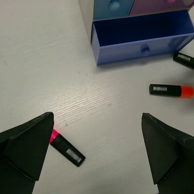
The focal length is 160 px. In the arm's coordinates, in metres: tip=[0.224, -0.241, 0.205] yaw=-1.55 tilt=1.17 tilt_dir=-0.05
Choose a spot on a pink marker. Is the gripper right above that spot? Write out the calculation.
Pink marker: pixel (66, 148)
Spot straight below the gripper: (84, 131)
Gap right in the image ≈ -0.035 m
Gap up in the image ≈ -0.034 m
Image right, in the arm's axes = (cos(yaw), sin(yaw)) = (cos(-1.55), sin(-1.55)) = (0.021, -1.000)
Image up, in the arm's axes = (-sin(yaw), cos(yaw)) = (1.000, 0.021)
Move = gap right × image right + gap up × image up = -0.035 × (0.021, -1.000) + (-0.034) × (1.000, 0.021) = (-0.035, 0.034) m
Goal = tip + move = (0.224, -0.241) + (-0.035, 0.034) = (0.189, -0.207) m
Length of the move = √((-0.035)² + 0.034²) = 0.049 m
Lined up (within 0.02 m)? 0.049 ≥ 0.02, so no
